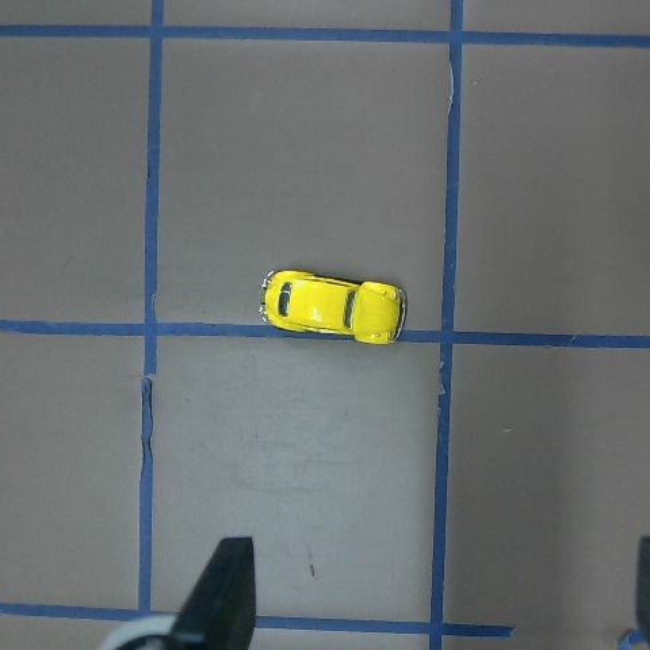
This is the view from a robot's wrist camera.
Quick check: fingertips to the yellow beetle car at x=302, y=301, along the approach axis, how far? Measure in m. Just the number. 0.318
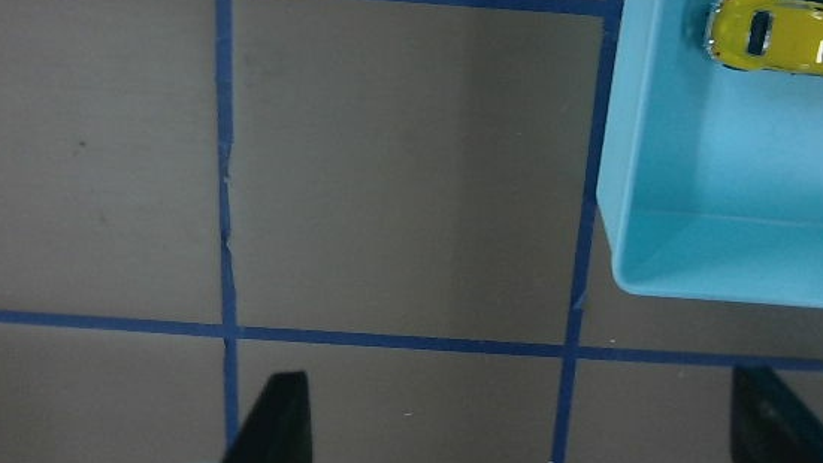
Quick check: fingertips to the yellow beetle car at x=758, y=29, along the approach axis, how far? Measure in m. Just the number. 0.246
